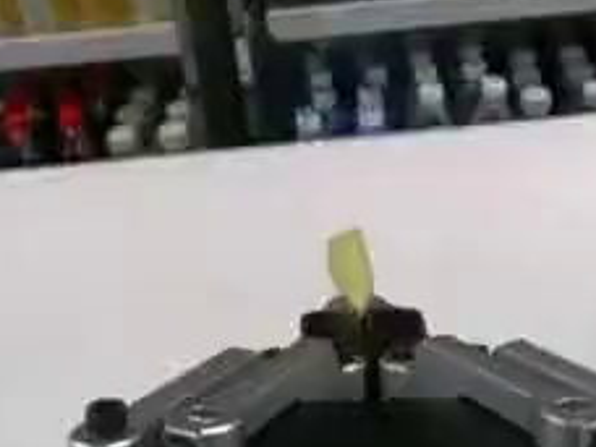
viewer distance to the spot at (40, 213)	57.3 cm
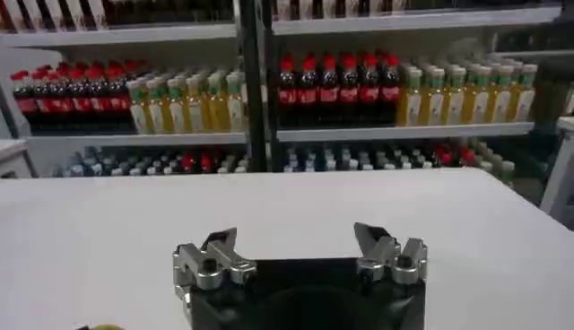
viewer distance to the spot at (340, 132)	105.1 cm
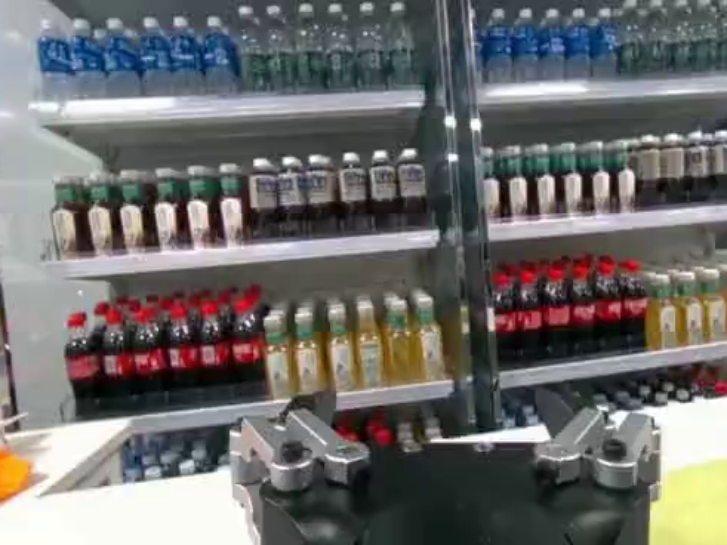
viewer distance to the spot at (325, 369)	117.7 cm
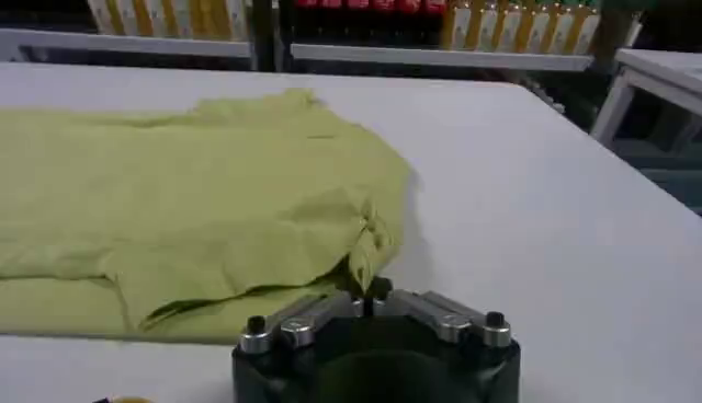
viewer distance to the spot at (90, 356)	18.6 cm
